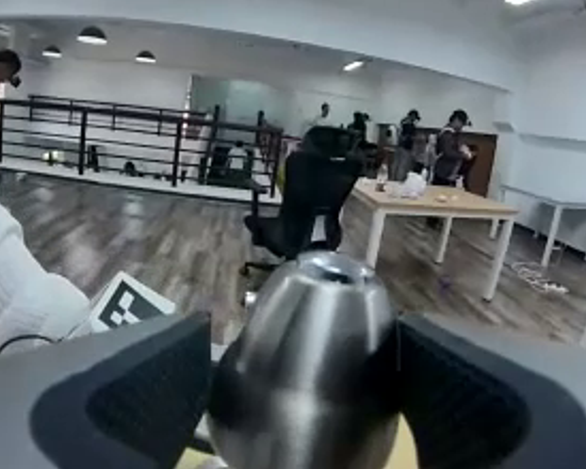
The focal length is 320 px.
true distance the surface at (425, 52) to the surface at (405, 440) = 459.2 centimeters
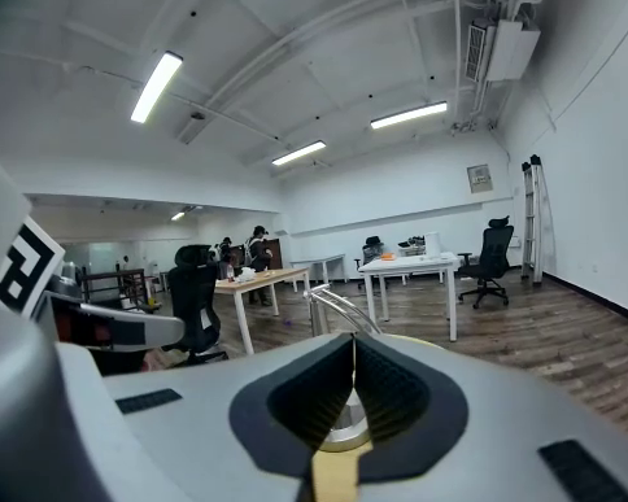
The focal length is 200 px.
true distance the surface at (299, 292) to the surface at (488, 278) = 371.6 centimeters
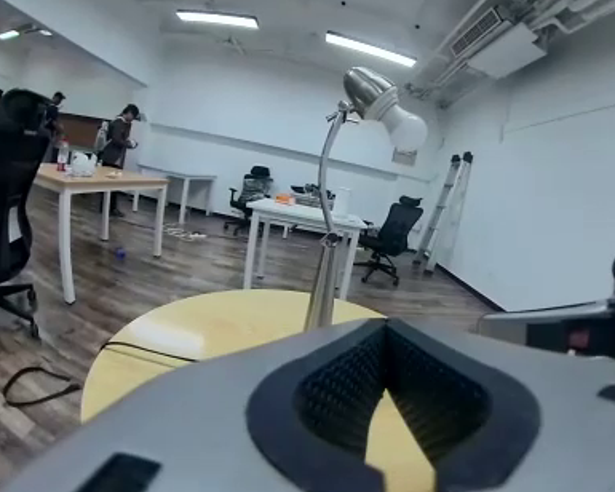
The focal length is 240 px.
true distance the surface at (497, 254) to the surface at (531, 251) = 48.7 centimeters
